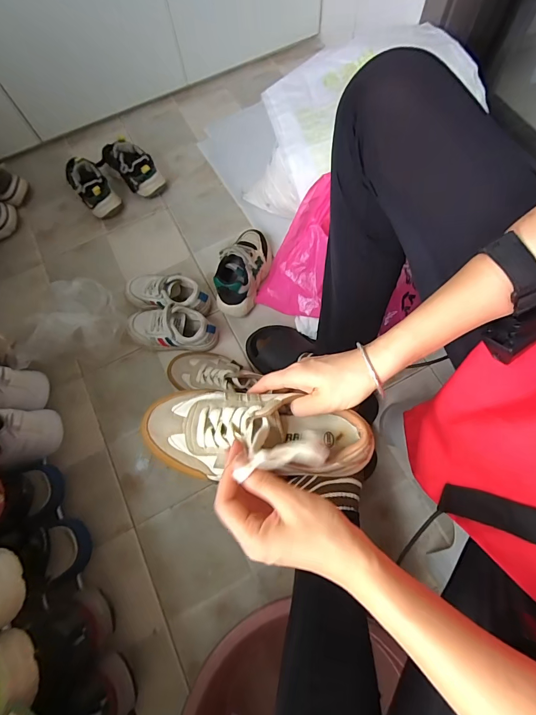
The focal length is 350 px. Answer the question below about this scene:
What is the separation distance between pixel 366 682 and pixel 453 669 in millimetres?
198

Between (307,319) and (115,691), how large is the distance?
603mm

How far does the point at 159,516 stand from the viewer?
23.58 inches

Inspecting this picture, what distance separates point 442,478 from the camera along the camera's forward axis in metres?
0.385

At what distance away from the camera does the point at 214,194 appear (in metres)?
0.810

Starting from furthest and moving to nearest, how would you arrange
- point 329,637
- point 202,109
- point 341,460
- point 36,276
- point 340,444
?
point 202,109, point 36,276, point 329,637, point 340,444, point 341,460

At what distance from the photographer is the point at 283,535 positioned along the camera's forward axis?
0.248m

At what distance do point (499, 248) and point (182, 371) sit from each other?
51.2cm

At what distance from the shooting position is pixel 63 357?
68.9 cm

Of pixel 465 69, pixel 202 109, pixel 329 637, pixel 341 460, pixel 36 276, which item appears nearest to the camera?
pixel 341 460

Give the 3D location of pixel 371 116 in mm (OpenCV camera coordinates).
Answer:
(105, -245, 350)

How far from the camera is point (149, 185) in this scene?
0.789 metres

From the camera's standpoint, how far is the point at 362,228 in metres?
0.411

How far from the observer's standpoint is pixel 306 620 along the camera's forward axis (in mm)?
392

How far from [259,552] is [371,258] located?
343mm

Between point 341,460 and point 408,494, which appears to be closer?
point 341,460

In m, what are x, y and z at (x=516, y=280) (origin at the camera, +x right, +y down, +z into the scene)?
(0.195, -0.060, 0.272)

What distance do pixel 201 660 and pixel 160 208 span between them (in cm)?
85.4

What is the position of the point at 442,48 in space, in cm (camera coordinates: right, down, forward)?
(28.5, -50.6, 55.8)

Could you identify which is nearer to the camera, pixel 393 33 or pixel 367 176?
pixel 367 176

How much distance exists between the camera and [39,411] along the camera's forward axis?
2.001ft

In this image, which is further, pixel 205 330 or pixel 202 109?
pixel 202 109

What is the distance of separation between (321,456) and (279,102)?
0.649m
